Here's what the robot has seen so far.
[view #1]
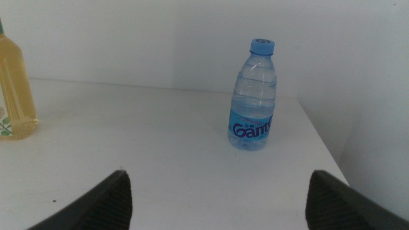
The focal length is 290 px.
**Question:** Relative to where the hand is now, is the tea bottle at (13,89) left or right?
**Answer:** left

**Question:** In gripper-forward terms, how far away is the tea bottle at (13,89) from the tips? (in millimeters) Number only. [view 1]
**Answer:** 277

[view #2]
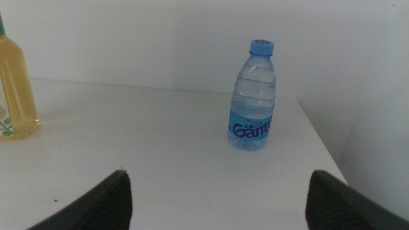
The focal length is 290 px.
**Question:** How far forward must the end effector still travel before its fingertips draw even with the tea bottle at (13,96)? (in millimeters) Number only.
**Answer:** 279

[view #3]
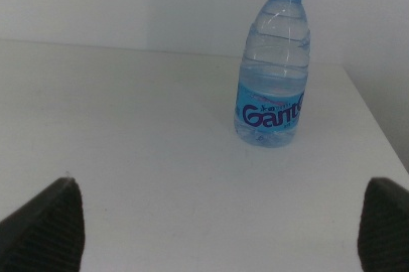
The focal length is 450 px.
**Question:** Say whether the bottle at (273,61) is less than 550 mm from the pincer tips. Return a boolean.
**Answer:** True

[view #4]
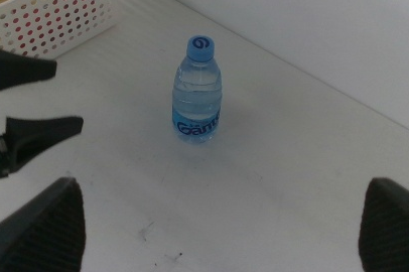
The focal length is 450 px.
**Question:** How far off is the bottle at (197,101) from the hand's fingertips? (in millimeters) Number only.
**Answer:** 442

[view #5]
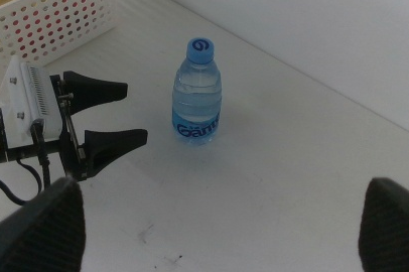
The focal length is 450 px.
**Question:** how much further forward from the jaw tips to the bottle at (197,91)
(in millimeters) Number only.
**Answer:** 416

